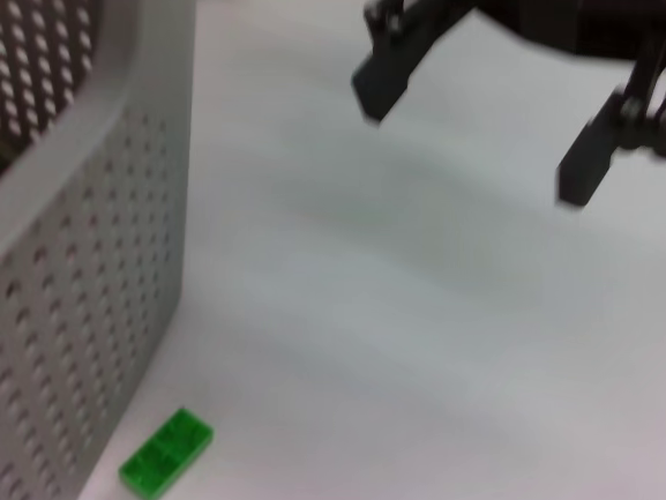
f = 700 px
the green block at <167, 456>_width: 1.8 cm.
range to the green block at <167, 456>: 25.0 cm.
